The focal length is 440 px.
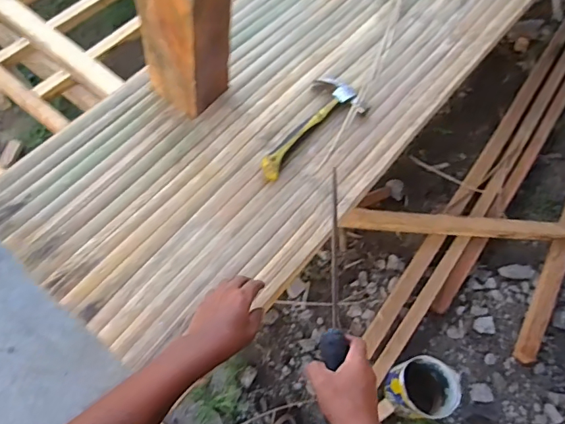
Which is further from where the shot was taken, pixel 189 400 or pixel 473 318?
pixel 473 318

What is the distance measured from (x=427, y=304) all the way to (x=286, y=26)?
3.488ft

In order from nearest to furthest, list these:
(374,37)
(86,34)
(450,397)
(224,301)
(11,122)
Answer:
(224,301) → (374,37) → (450,397) → (11,122) → (86,34)

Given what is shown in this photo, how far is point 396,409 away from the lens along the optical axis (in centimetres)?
135.3

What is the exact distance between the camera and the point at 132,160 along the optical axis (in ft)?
2.535

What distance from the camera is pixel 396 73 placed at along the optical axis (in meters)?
0.954

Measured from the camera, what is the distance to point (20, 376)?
4.175ft

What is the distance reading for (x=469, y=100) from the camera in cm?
217.9

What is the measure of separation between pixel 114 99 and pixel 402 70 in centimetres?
58.2

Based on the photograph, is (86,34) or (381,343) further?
(86,34)

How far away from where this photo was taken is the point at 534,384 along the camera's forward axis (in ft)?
5.053

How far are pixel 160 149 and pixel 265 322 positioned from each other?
34.62 inches

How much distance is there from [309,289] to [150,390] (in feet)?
3.960

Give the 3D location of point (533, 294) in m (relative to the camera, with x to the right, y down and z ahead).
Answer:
(0.925, 0.310, 1.713)

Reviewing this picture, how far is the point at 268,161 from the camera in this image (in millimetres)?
787

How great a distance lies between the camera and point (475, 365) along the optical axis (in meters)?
1.538

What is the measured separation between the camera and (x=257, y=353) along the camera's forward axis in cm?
144.5

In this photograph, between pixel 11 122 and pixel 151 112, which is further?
pixel 11 122

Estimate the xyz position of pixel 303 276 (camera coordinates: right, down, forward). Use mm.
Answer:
(74, 233, 1587)

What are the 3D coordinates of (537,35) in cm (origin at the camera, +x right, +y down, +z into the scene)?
(127.0, -87.7, 242.8)

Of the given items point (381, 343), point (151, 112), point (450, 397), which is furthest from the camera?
point (381, 343)

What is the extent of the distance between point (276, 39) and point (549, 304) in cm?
135.7

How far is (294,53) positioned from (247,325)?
0.627 meters
